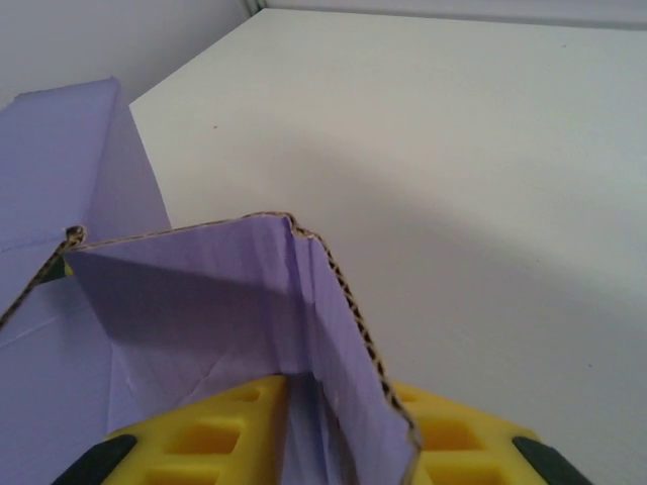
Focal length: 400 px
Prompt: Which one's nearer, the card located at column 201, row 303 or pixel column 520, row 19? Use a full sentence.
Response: Out of the card located at column 201, row 303 and pixel column 520, row 19, closest to the camera is the card located at column 201, row 303.

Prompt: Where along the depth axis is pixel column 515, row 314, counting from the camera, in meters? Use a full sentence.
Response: The camera sees pixel column 515, row 314 at a depth of 0.227 m.

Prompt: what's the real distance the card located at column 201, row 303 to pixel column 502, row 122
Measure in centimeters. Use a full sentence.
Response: As the crow flies, the card located at column 201, row 303 to pixel column 502, row 122 is 31.5 cm.

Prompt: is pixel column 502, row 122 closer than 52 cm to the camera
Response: yes

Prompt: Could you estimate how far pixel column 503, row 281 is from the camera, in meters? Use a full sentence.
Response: Pixel column 503, row 281 lies at roughly 0.242 m from the camera.

